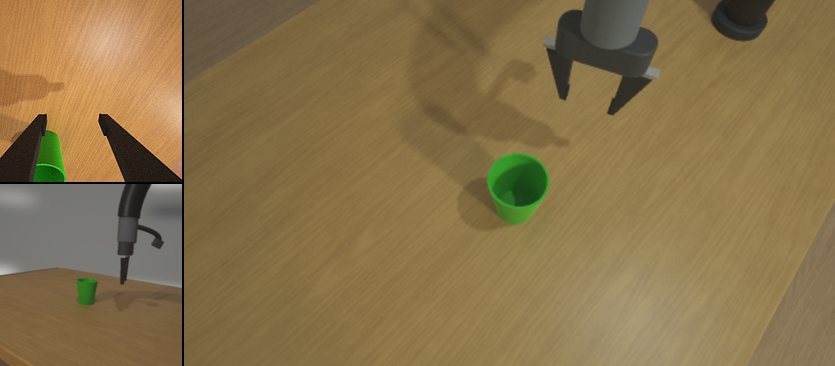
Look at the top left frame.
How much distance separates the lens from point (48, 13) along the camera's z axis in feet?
0.540

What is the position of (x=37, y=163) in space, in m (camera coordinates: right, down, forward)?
(-0.076, 0.104, 0.168)

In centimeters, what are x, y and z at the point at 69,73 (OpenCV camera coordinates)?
(-3.6, -3.0, 20.7)

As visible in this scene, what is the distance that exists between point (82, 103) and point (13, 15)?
0.576ft

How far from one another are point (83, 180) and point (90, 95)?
0.818 ft

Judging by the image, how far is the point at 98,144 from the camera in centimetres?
29.0

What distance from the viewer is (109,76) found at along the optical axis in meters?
0.227

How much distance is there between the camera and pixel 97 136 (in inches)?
10.97

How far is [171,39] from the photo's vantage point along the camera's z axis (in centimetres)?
22.6

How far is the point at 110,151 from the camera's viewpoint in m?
0.307

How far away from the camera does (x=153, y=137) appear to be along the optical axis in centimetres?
31.4

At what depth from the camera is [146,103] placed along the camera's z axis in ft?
0.883

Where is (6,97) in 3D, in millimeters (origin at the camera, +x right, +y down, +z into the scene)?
(-149, 11, 196)

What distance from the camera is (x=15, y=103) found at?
0.204 metres

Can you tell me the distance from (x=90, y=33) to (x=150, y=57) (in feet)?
0.357
